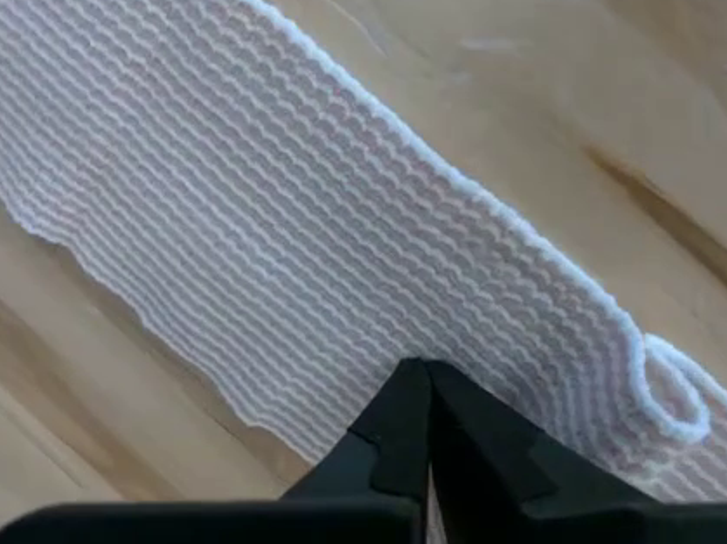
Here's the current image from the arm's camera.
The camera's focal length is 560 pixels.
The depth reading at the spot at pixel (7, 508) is 6.7 inches.
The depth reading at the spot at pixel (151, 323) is 4.6 inches.
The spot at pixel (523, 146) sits 3.3 inches from the camera.
